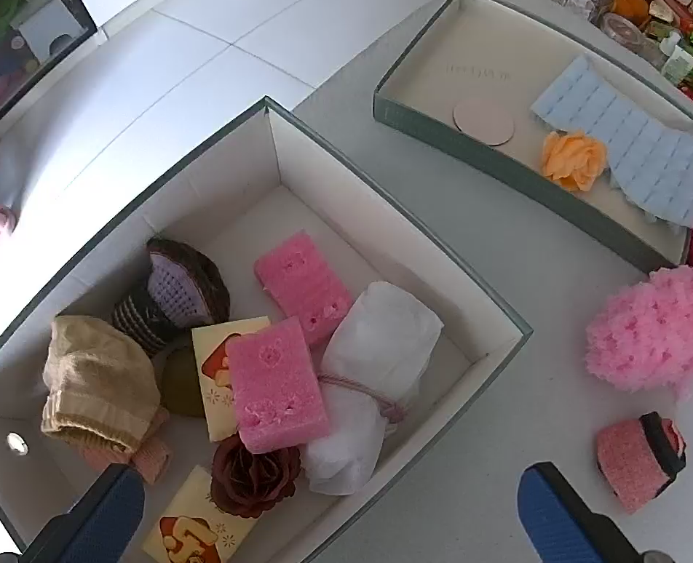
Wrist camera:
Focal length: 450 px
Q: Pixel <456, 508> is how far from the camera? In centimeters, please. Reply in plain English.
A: From where the picture was taken, pixel <456, 508> is about 26.5 cm away.
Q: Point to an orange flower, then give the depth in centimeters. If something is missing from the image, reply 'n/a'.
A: <574, 156>, 31.4 cm
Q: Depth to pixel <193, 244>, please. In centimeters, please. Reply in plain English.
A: Seen from the camera, pixel <193, 244> lies at a depth of 30.6 cm.
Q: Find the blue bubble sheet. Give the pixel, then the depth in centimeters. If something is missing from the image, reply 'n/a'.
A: <632, 149>, 34.9 cm
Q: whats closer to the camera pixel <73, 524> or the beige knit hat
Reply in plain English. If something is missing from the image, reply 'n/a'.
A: Looking at pixel <73, 524> and the beige knit hat, the camera sits closer to pixel <73, 524>.
